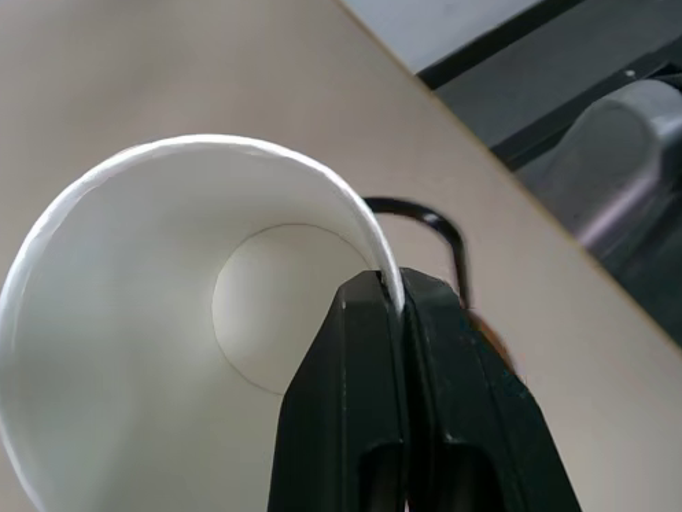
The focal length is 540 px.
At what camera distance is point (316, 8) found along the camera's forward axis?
0.410 m

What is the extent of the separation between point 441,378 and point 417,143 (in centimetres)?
29.3

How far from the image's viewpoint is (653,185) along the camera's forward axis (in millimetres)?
406

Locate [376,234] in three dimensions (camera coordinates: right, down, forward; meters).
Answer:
(0.005, -0.003, 0.082)

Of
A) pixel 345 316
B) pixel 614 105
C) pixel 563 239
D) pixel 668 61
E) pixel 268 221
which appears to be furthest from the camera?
pixel 668 61

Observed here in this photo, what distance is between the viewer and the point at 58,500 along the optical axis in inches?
3.40

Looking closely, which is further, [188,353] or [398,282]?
[188,353]

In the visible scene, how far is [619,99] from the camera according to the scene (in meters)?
0.403

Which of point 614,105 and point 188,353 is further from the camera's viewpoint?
point 614,105

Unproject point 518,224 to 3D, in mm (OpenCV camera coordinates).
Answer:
(100, -18, 308)

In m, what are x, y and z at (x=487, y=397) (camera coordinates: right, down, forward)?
(0.017, 0.017, 0.064)

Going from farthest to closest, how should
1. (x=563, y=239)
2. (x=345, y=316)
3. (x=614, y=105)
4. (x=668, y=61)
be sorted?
(x=668, y=61) > (x=614, y=105) > (x=563, y=239) > (x=345, y=316)

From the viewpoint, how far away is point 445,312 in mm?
76

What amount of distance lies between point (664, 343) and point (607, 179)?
194 millimetres

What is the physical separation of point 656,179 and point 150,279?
1.295 feet

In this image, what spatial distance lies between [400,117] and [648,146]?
189 mm

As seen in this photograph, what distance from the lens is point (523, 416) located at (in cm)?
6.3

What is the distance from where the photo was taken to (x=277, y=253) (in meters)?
0.149

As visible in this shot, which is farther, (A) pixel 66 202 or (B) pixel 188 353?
(B) pixel 188 353

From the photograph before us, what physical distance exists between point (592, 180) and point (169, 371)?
0.395 metres

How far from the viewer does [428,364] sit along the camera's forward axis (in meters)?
0.067

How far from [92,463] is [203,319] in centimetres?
6.0

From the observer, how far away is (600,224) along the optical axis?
17.44 inches
